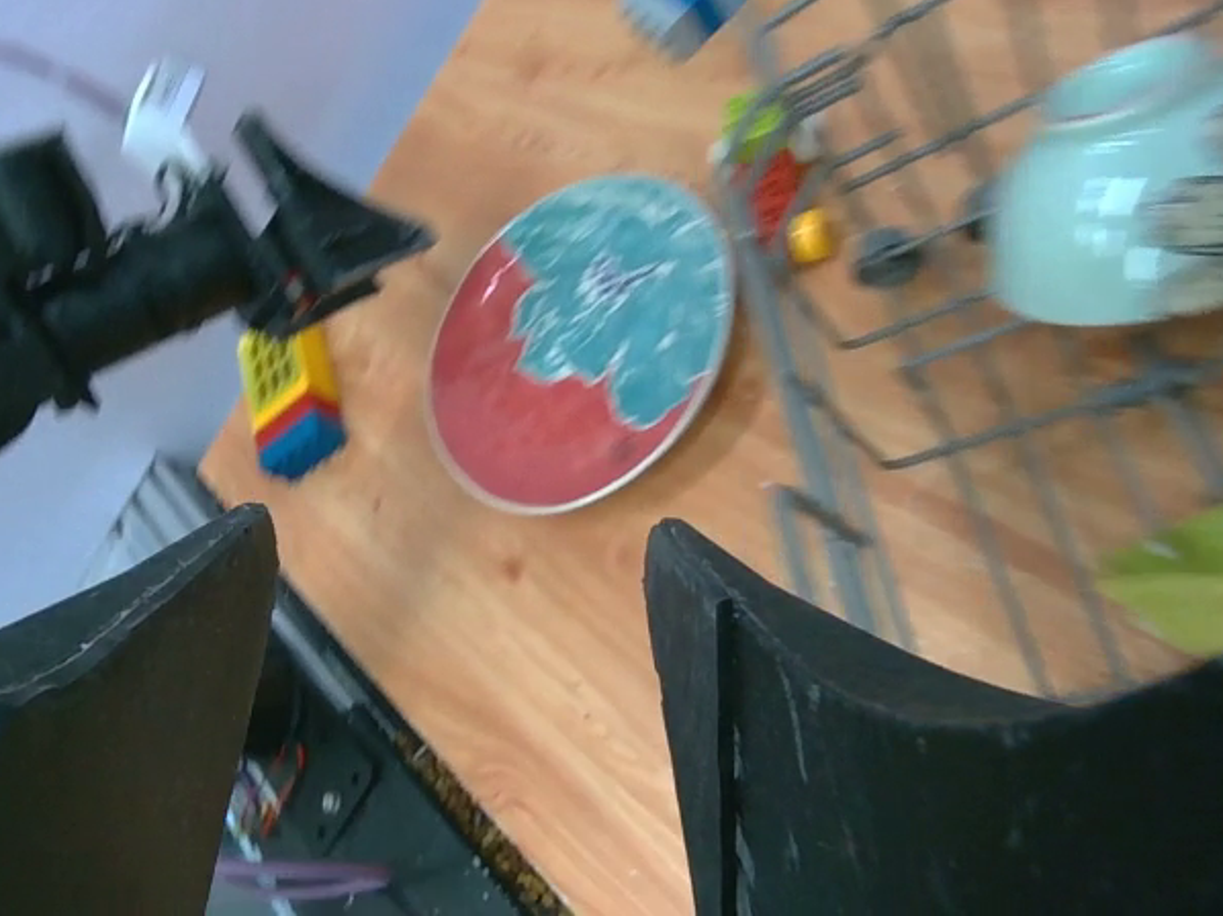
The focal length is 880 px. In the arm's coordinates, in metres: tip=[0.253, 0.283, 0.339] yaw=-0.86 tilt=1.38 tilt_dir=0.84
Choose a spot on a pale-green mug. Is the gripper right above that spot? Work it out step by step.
Pale-green mug: at (1138, 191)
Going straight down, the gripper lands at: (909, 726)
Gap right in the image ≈ 0.130 m
Gap up in the image ≈ 0.143 m
Image right, in the arm's axes = (cos(yaw), sin(yaw)) = (cos(-0.86), sin(-0.86)) = (0.652, -0.758)
Image up, in the arm's axes = (-sin(yaw), cos(yaw)) = (0.758, 0.652)
Move = gap right · image right + gap up · image up = 0.130 · (0.652, -0.758) + 0.143 · (0.758, 0.652) = (0.193, -0.005) m
New position = tip + move = (0.253, 0.283) + (0.193, -0.005) = (0.446, 0.278) m
Distance to move = √(0.193² + (-0.005)²) = 0.193 m
Lined up (within 0.02 m)? 0.193 ≥ 0.02, so no
